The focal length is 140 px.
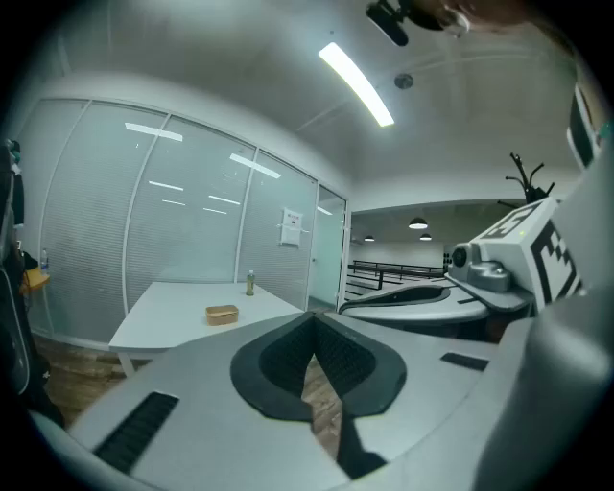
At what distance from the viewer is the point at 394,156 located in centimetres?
238.5

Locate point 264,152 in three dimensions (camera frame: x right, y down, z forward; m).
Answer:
(-0.574, -1.174, 1.638)

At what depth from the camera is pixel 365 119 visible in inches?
85.46

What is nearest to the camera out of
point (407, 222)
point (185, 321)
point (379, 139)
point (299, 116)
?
point (185, 321)

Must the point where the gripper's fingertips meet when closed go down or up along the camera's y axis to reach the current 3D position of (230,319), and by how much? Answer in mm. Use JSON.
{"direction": "down", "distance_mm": 354}

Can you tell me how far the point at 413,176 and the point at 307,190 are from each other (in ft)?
6.220

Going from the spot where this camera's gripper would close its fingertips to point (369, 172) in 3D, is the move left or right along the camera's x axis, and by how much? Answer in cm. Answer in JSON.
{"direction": "right", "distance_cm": 129.0}

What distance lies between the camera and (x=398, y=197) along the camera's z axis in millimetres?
2267

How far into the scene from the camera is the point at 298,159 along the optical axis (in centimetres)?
202.0

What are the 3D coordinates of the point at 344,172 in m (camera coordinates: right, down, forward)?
(0.765, -1.545, 2.868)

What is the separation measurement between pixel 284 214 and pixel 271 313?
1327mm

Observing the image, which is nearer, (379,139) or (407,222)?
(379,139)

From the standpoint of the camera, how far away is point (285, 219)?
6.247 feet

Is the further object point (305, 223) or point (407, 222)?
point (407, 222)

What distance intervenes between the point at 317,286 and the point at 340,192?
1.844 m

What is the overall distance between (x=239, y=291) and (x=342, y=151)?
320.5 centimetres

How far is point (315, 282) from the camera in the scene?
2377mm

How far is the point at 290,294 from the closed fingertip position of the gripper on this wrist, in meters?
2.002

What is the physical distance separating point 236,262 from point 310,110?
8.535 feet

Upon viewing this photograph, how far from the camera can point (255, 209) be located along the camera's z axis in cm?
161.2

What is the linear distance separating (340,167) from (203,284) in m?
3.011

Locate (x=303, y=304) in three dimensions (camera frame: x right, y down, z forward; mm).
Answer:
(-84, 940, 2153)

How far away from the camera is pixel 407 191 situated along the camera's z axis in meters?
2.158

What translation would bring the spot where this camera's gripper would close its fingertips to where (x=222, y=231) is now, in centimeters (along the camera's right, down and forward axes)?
(-90.0, -18.3, 124.6)

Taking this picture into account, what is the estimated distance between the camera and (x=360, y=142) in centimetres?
276.5

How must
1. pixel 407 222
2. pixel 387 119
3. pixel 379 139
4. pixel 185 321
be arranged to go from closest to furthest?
pixel 185 321 → pixel 387 119 → pixel 379 139 → pixel 407 222
